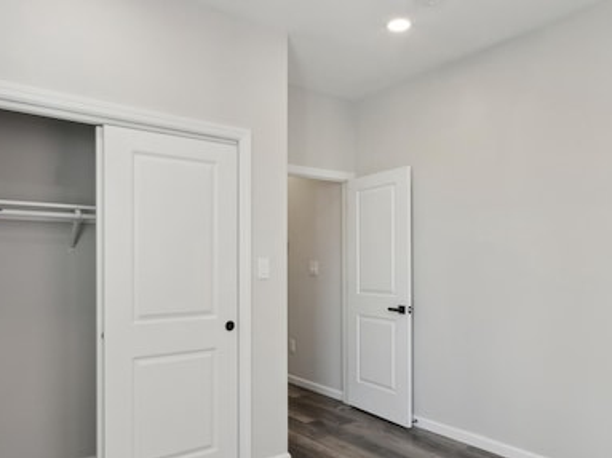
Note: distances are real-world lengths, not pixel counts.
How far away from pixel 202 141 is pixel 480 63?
2.05 meters

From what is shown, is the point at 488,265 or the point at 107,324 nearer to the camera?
the point at 107,324

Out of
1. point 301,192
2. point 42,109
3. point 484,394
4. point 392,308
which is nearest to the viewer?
point 42,109

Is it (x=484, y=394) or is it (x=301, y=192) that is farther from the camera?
(x=301, y=192)

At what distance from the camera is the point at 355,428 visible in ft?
12.1

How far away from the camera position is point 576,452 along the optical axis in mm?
2753

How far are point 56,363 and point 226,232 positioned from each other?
1.31 m

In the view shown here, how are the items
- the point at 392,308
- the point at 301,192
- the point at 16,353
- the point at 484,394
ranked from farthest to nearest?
the point at 301,192, the point at 392,308, the point at 484,394, the point at 16,353

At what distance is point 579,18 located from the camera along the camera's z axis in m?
2.92

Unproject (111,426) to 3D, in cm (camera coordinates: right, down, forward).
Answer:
(-100, 102, 241)

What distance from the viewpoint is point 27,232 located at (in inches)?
112

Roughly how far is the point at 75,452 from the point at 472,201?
3.12 metres

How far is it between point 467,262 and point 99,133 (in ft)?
8.31

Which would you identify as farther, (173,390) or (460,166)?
(460,166)

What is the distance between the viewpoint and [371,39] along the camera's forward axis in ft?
10.8

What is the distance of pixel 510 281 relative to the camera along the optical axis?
319cm

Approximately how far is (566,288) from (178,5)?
2810 mm

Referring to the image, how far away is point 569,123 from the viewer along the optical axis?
2.94 m

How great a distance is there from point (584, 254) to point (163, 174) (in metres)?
2.47

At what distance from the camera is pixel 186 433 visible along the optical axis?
2.64 metres

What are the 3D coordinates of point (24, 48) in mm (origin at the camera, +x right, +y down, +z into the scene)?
(-1303, -828, 2316)

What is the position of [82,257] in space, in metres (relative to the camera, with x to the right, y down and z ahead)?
(-1.39, 0.19, 3.01)

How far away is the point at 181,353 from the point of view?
2655mm
